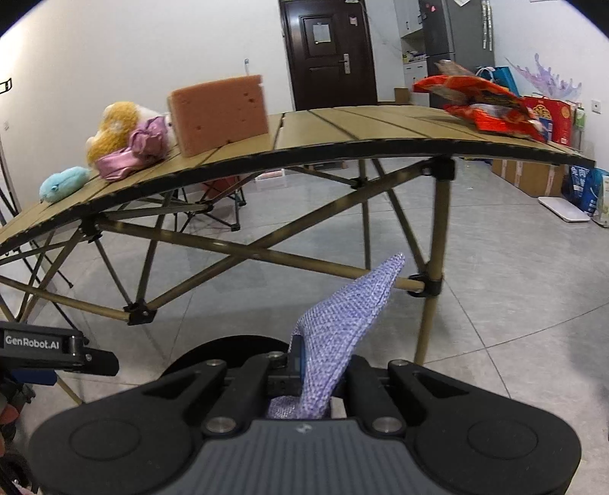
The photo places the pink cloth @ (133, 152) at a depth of two hundred twenty-seven millimetres.
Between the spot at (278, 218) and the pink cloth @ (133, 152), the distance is one thousand seventy-four millimetres.
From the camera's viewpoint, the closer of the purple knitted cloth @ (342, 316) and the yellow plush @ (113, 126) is the purple knitted cloth.
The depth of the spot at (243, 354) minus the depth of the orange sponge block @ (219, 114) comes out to one hundred twenty-five millimetres.
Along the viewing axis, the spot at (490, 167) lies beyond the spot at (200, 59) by four hundred millimetres.
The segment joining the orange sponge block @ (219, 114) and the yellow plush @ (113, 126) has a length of one hundred sixty-eight millimetres.
